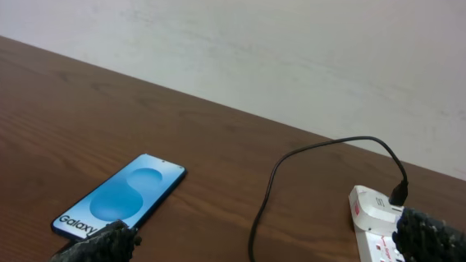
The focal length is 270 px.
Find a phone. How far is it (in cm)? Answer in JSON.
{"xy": [125, 199], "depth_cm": 30.8}
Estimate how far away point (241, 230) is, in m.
0.318
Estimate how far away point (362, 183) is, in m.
0.472
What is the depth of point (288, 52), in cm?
56.1
